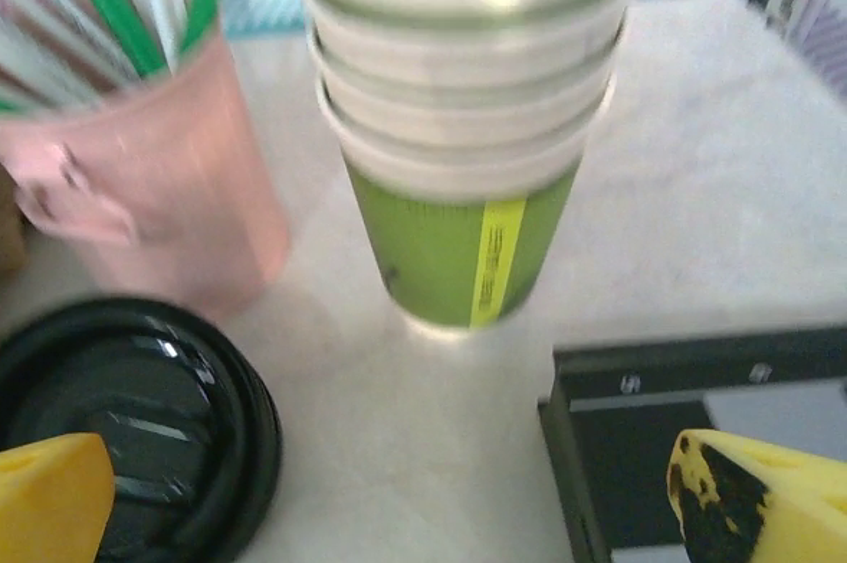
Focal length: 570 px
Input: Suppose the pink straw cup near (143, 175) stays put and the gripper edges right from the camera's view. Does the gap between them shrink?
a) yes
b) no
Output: b
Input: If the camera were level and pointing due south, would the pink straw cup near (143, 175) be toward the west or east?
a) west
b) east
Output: b
